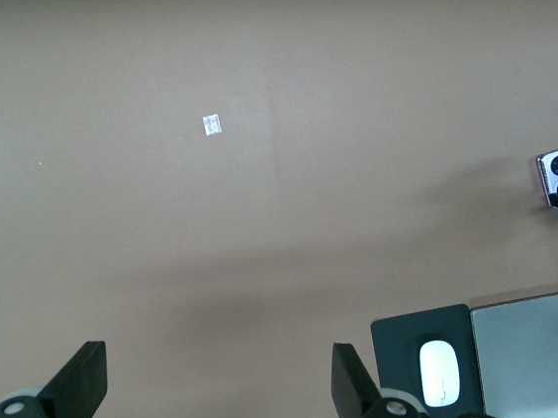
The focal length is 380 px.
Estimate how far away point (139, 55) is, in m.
0.587
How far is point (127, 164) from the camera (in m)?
0.603
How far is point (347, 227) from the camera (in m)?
0.610
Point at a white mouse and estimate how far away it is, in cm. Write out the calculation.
Position in the image: (438, 372)
Opposite edges: (435, 340), (443, 405)
Apparent size = √((443 - 435)² + (405 - 340)²) = 65 px
Real size ≈ 11.1 cm
Depth = focal length · real size / apparent size = 380 · 11.1 / 65 = 64.9 cm
